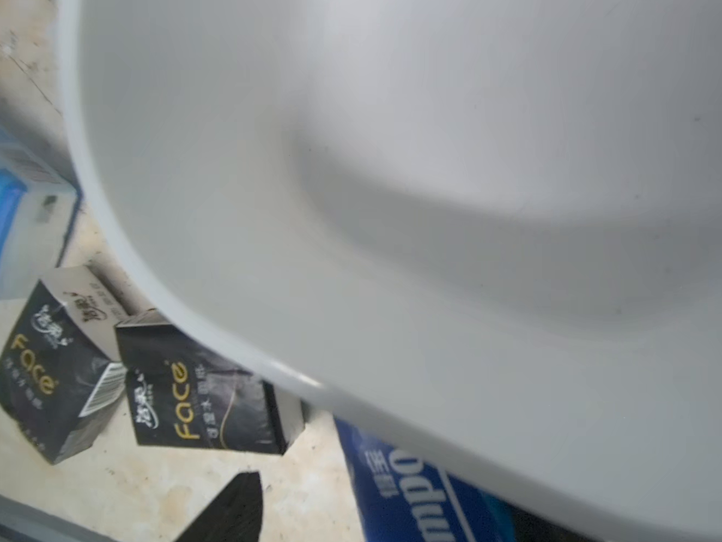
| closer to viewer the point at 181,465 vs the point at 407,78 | The point at 407,78. |
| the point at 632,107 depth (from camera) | 99 millimeters. |
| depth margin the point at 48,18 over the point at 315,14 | 35 millimeters. |
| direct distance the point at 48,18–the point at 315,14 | 121 millimeters. |
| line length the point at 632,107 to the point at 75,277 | 200 millimeters. |
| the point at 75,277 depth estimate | 150 millimeters. |
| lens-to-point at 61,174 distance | 166 millimeters. |
